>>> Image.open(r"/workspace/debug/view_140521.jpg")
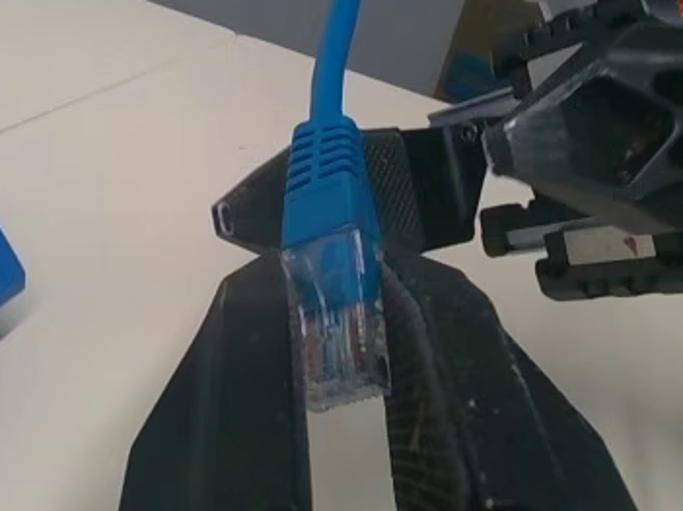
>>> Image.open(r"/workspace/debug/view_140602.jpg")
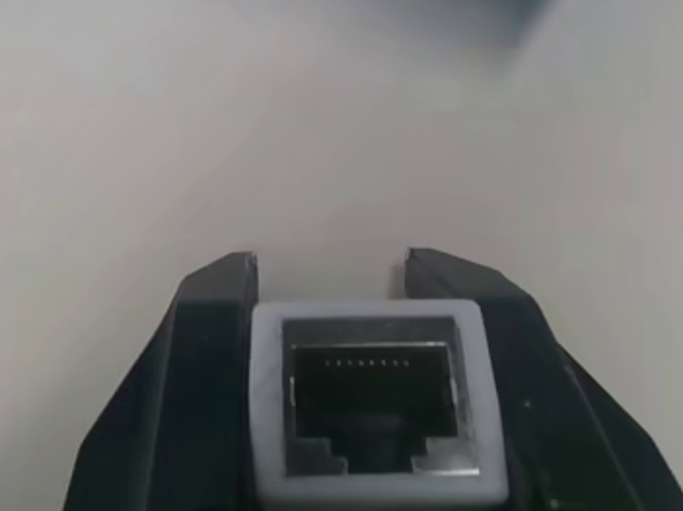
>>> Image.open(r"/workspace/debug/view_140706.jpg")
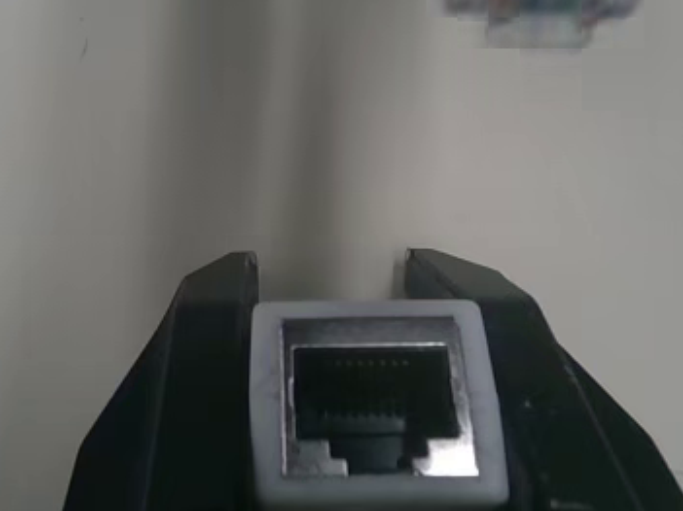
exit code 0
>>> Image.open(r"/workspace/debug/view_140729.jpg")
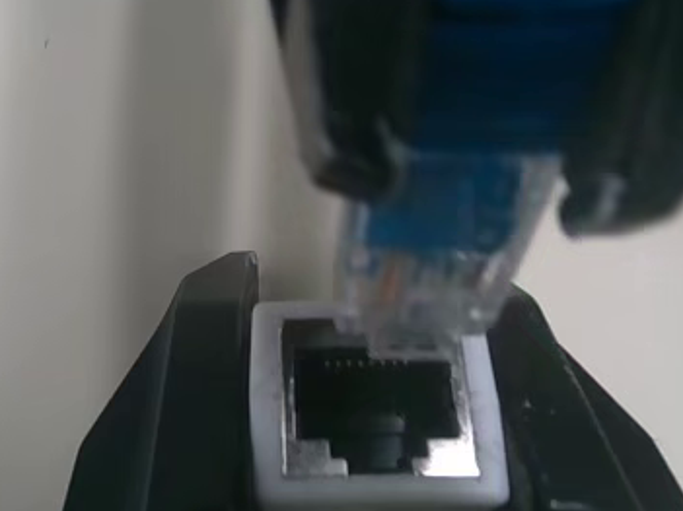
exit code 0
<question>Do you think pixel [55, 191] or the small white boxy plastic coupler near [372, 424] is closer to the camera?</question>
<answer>The small white boxy plastic coupler near [372, 424]</answer>
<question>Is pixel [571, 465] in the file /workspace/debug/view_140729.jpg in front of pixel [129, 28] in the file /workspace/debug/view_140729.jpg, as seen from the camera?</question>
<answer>Yep</answer>
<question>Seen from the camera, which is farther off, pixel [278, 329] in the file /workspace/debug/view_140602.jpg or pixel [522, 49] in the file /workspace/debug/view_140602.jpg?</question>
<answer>Pixel [522, 49] in the file /workspace/debug/view_140602.jpg</answer>
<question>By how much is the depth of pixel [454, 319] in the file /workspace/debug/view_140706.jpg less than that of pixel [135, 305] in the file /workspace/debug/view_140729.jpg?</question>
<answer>31 mm</answer>
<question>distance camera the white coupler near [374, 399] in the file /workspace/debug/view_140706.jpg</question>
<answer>Roughly 69 mm</answer>
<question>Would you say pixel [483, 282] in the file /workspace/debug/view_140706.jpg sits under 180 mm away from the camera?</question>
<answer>Yep</answer>
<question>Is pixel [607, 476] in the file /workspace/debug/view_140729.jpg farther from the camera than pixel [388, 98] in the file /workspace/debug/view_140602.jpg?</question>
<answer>Nope</answer>
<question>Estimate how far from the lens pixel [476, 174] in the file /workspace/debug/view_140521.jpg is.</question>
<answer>Roughly 187 mm</answer>
